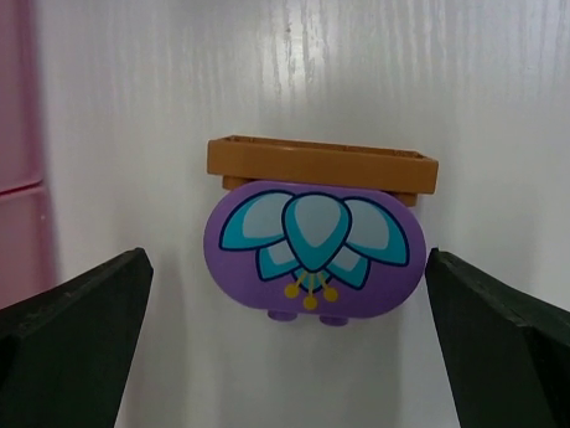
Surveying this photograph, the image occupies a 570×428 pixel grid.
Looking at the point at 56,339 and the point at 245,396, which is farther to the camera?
the point at 245,396

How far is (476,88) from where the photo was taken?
15.2 centimetres

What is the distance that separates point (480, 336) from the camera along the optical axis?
105 mm

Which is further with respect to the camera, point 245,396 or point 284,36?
point 245,396

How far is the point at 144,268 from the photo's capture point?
0.15 meters

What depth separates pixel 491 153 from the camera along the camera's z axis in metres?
0.15

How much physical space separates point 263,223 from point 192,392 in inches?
3.26

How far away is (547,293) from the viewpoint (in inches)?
6.42

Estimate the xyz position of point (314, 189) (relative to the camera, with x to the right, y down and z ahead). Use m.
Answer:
(0.008, -0.007, 0.134)

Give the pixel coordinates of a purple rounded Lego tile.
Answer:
(312, 249)

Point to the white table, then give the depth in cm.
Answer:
[553,55], 14.8 cm

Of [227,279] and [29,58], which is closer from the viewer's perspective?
[227,279]

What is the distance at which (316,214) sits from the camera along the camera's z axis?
135mm

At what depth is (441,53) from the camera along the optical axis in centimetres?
15.1

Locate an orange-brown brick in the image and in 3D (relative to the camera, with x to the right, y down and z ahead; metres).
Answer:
[322,163], at (0.011, -0.014, 0.134)

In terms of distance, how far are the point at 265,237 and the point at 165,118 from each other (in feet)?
0.19

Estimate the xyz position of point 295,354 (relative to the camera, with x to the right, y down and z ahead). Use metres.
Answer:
(0.004, 0.050, 0.175)

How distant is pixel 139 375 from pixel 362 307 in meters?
0.09

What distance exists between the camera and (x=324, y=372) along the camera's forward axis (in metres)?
0.18
